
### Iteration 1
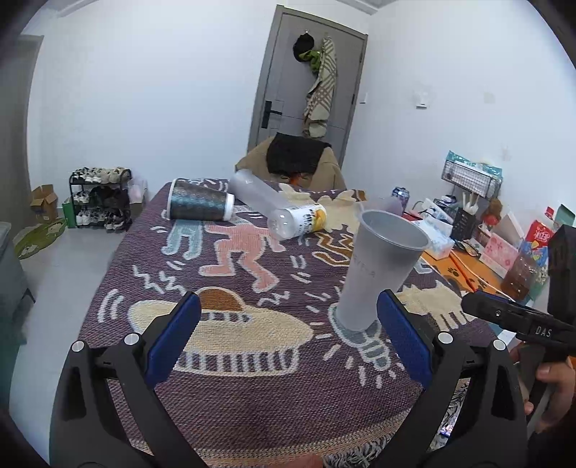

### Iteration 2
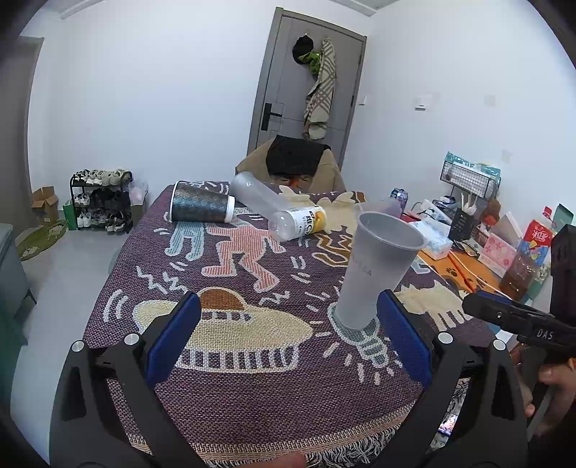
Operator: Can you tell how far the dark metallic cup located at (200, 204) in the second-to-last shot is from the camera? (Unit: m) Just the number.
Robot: 0.425
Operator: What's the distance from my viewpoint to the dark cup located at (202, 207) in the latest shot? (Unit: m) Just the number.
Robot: 0.434
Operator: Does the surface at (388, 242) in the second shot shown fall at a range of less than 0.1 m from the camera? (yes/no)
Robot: No
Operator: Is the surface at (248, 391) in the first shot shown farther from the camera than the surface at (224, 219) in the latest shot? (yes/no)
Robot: No
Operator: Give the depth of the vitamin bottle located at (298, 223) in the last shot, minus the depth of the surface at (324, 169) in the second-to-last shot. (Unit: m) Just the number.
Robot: -0.608
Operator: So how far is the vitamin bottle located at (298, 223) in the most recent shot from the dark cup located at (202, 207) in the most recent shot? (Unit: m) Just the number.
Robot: 0.203
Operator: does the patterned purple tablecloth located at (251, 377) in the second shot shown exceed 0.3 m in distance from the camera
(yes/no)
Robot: No
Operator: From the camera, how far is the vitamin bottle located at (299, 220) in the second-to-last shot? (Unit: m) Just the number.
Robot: 0.437
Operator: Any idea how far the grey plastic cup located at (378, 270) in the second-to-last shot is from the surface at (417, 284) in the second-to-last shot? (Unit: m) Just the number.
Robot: 0.251
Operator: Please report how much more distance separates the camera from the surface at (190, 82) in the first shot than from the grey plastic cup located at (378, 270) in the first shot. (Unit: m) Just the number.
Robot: 1.131
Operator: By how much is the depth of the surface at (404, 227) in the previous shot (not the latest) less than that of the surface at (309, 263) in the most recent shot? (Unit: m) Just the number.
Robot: 0.167
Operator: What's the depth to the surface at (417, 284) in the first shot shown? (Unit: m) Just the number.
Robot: 0.384
